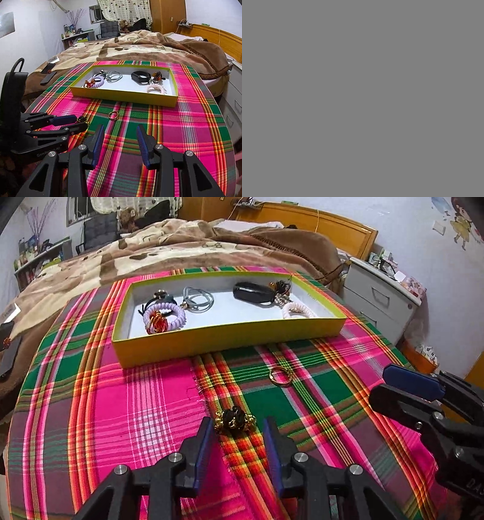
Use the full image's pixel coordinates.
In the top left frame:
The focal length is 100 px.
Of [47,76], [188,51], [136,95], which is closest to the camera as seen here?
[136,95]

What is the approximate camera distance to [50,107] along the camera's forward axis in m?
0.254

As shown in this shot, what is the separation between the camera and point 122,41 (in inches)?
46.02

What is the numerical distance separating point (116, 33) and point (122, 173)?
259.8 centimetres

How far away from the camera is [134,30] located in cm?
200.7

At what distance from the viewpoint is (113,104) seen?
0.794 ft

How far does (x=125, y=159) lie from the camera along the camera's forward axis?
0.470 ft

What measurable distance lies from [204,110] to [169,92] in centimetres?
11.1

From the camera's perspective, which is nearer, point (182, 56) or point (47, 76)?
point (47, 76)

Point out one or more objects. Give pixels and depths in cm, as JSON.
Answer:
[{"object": "phone", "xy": [48, 67], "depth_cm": 69.3}, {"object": "tray", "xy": [120, 97], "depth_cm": 24.0}]

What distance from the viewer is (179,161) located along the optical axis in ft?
0.199

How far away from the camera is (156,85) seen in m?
0.263

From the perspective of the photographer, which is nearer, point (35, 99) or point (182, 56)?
point (35, 99)

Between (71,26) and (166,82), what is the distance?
9.608 feet

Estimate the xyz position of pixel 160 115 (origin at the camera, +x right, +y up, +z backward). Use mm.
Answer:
(82, -36, -203)

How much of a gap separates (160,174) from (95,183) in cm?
11.8

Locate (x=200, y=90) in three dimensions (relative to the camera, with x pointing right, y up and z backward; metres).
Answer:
(0.245, 0.025, -0.252)

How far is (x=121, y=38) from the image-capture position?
119.7 centimetres
